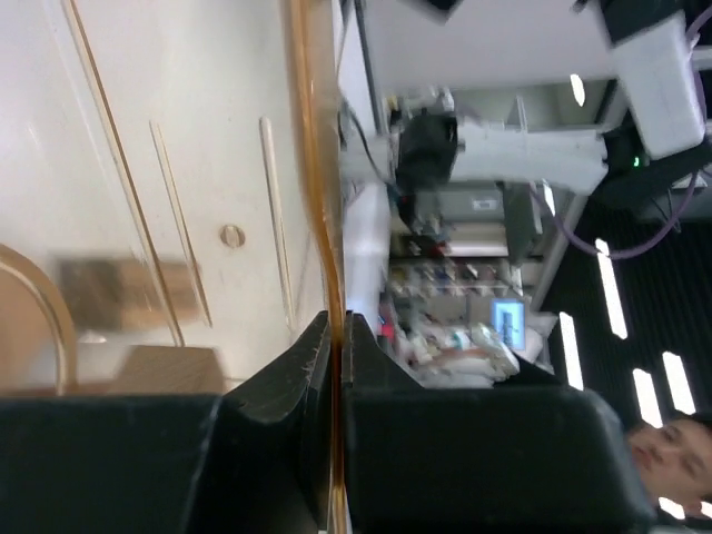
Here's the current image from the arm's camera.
* **lens-to-surface at 652,137 distance:** 51 centimetres
* **the surface at 579,269 distance from viewpoint:** 426 centimetres
* **depth reading for the surface at 653,297:** 330 centimetres
* **camera-to-surface at 355,60 distance:** 77 centimetres
* **camera depth of the surface at 583,484:** 3 centimetres
